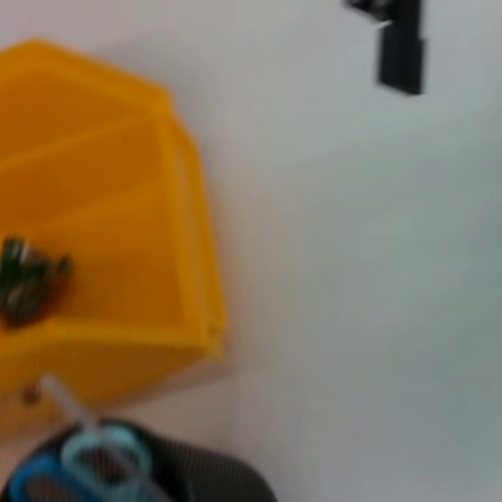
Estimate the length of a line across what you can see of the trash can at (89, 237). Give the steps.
Actual size ~ 16.6 cm
Edge pixels: (89, 57), (89, 403)
Size in the image = 403 - 57 = 346 px
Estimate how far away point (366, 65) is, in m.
0.448
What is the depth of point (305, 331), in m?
0.399
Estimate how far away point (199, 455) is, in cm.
30.6
